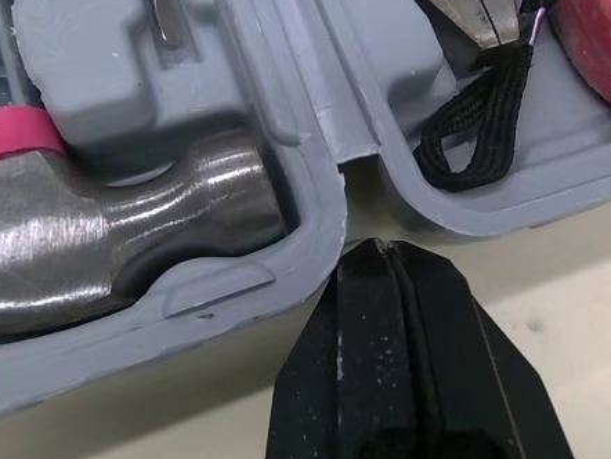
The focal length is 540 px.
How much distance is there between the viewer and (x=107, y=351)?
2.95 inches

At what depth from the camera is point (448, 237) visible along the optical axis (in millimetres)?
85

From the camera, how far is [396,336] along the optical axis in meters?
0.070

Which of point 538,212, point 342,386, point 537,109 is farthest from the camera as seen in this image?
point 537,109

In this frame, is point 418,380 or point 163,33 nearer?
point 418,380

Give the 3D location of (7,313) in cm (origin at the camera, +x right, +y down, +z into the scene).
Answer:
(-4.1, 1.1, 7.8)

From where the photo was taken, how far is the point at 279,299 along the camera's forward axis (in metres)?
0.077

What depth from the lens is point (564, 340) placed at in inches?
4.03

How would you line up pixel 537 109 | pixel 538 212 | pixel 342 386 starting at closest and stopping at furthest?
1. pixel 342 386
2. pixel 538 212
3. pixel 537 109

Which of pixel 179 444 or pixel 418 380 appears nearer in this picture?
pixel 418 380

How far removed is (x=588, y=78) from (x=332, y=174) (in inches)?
2.51

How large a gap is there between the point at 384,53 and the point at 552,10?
0.044 meters

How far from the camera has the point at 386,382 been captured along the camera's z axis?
2.47 inches

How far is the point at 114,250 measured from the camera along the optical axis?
0.080m

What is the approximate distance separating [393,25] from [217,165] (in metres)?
0.041

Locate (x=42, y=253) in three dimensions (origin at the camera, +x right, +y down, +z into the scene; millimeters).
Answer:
(-37, 3, 79)

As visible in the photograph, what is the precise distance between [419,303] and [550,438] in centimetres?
2.5

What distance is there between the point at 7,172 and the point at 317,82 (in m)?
0.049

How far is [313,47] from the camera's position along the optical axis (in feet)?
0.300

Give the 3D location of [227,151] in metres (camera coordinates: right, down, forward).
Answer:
(-0.012, -0.012, 0.083)

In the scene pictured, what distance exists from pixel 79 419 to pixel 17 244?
34mm

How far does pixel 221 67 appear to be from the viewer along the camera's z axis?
3.79 inches

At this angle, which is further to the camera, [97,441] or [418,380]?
[97,441]
